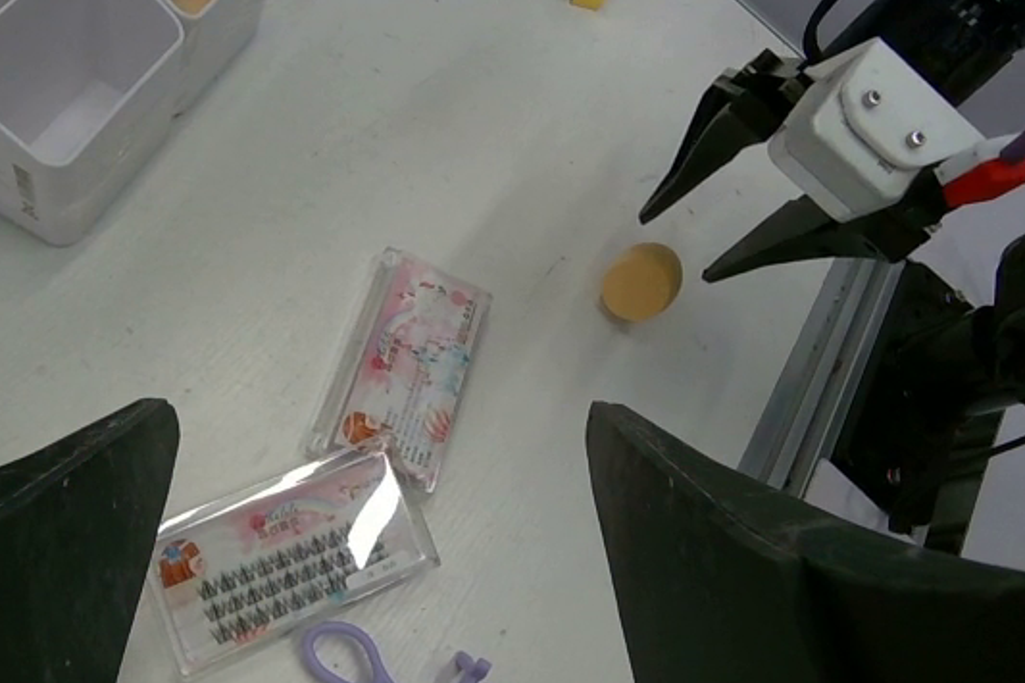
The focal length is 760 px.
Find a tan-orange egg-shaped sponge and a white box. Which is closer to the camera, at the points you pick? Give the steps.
Tan-orange egg-shaped sponge: pixel (641, 281), depth ≈ 42.3 cm
White box: pixel (35, 174), depth ≈ 29.3 cm
Compare the depths: 29.3 < 42.3
Closer to the camera: white box
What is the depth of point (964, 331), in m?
0.456
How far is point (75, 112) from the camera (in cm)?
37.3
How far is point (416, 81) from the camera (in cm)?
46.3
